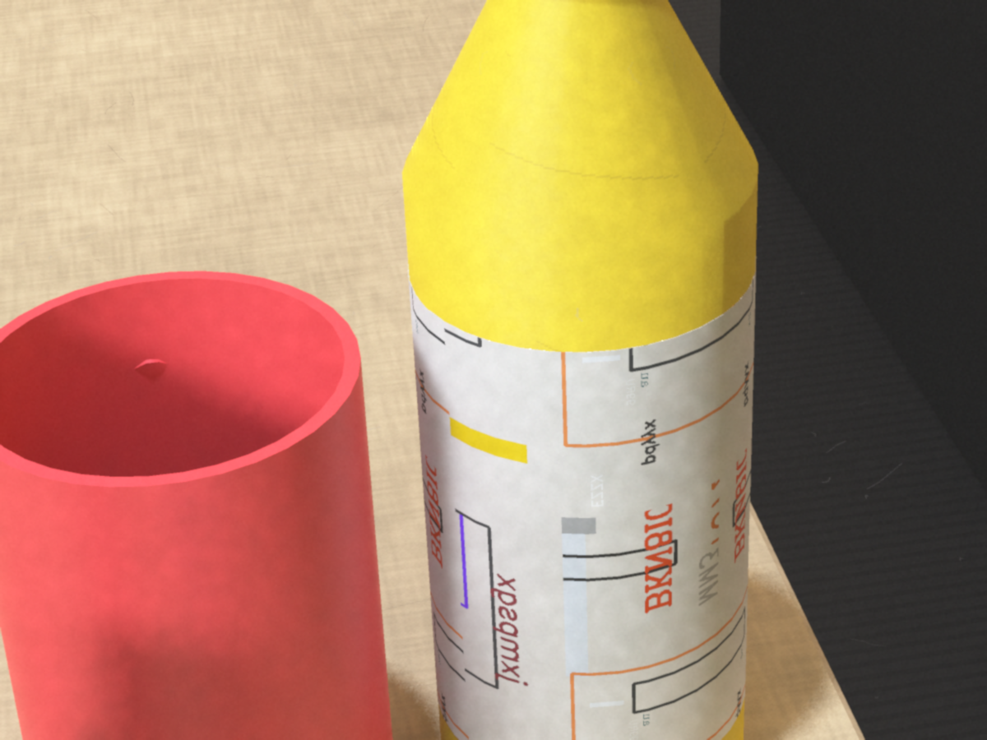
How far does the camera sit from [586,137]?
0.399 m

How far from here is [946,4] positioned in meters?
1.651

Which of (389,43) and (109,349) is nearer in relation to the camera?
(109,349)

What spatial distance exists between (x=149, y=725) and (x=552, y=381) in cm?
9.8

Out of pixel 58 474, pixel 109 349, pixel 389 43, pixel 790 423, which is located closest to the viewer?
pixel 58 474

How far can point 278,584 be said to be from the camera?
0.412 m

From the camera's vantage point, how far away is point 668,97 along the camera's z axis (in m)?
0.404

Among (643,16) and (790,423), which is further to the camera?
(790,423)

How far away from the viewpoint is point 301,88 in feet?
2.606

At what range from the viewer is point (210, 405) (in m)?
0.468

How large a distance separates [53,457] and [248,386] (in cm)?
4.2

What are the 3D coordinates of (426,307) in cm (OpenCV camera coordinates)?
(-1.3, -1.2, 42.7)

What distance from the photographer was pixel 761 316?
6.347ft

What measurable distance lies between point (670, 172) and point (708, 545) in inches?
3.24

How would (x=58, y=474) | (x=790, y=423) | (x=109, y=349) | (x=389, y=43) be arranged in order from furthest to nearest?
(x=790, y=423)
(x=389, y=43)
(x=109, y=349)
(x=58, y=474)

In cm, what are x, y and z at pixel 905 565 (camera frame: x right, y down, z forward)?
(29.7, 14.1, 163.5)

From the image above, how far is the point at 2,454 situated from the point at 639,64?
0.132m

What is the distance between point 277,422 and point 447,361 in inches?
2.13

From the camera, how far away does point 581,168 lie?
399 millimetres

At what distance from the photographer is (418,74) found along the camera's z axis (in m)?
0.800

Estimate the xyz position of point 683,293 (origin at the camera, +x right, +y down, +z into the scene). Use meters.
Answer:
(0.034, -0.014, 0.411)

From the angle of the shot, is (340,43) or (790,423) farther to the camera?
(790,423)

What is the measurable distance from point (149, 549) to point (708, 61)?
6.653 feet
